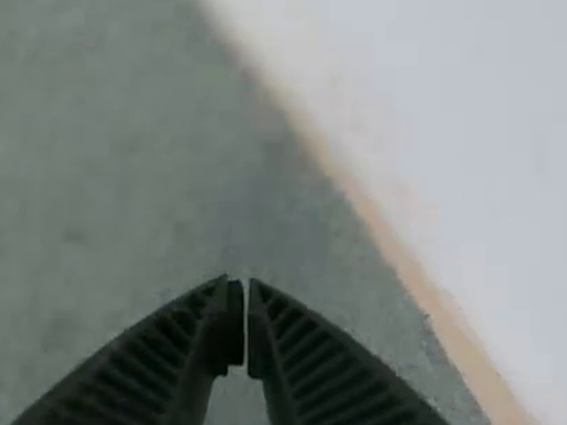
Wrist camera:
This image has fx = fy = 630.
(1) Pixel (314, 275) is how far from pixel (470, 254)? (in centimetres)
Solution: It comes to 10.1 centimetres.
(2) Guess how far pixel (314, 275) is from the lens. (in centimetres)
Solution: Roughly 38.0 centimetres from the viewpoint.
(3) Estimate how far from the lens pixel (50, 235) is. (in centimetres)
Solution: 33.4 centimetres from the camera.
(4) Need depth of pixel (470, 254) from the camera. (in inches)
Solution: That's 15.7 inches.
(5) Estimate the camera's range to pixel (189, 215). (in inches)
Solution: Estimated at 14.5 inches.
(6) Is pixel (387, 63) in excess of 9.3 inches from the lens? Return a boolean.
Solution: true
